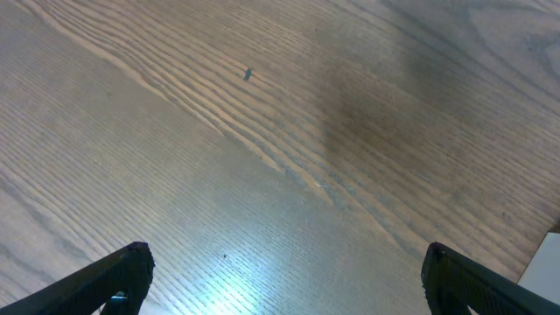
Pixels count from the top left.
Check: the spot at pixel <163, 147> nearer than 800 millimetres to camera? Yes
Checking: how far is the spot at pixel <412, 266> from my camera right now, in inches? About 10.7 inches from the camera.
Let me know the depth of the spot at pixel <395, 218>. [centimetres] 27.9 centimetres from the camera.
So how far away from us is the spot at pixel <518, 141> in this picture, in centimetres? I'd say 27.8 centimetres.
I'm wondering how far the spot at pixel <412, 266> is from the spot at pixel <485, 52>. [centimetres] approx 23.4 centimetres
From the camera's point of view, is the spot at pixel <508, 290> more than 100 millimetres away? No
